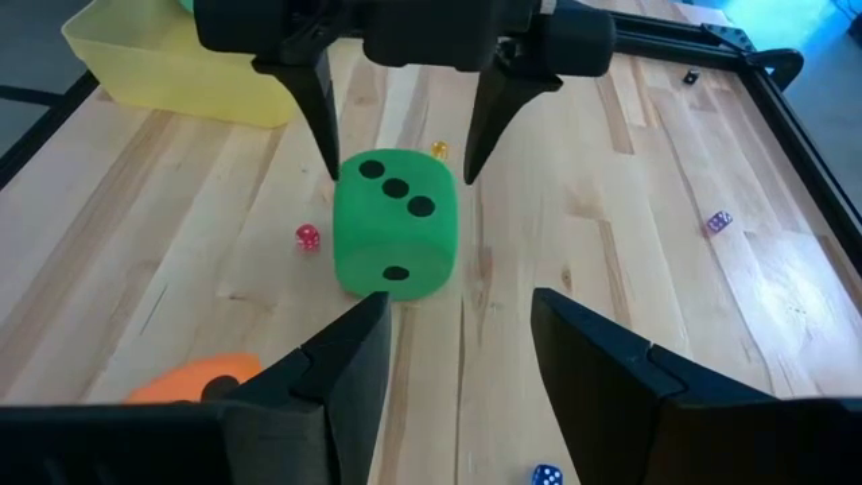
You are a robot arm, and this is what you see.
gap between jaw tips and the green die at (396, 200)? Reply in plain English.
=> Close to 6.5 inches.
